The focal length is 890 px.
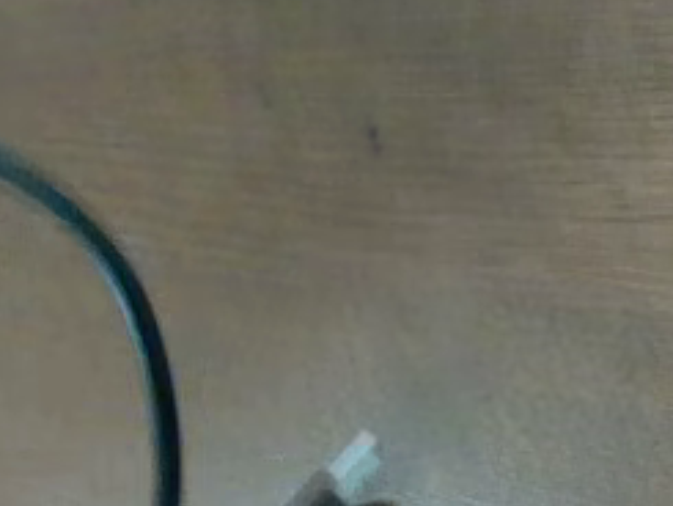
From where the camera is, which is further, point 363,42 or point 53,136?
point 53,136

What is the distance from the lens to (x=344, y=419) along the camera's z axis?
286mm

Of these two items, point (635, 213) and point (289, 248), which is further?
point (289, 248)

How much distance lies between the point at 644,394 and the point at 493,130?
0.290ft

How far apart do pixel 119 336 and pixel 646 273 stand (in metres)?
0.21

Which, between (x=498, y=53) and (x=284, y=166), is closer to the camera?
(x=498, y=53)

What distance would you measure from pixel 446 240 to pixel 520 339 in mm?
39

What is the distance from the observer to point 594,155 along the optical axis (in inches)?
9.50

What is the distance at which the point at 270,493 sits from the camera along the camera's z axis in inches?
11.86

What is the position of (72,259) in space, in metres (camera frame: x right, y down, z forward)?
(-0.102, 0.003, 0.373)

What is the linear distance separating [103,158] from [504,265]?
18.4cm

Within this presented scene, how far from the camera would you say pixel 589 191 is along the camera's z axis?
241 millimetres

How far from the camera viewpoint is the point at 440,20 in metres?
0.28

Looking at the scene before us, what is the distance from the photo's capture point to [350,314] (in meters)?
0.29

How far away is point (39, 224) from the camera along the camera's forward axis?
389mm

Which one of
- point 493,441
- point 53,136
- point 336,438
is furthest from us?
point 53,136

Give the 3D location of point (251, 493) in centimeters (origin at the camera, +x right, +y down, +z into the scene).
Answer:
(-2.7, 8.0, 30.6)

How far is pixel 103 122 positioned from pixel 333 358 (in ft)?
0.49

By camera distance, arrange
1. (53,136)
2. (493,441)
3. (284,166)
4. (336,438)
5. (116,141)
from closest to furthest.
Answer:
(493,441) → (336,438) → (284,166) → (116,141) → (53,136)

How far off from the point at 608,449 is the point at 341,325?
0.314 ft

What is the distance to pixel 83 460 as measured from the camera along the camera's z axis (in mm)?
359

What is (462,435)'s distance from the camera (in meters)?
0.26

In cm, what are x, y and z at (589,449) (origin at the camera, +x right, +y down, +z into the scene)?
(6.9, 5.3, 23.5)
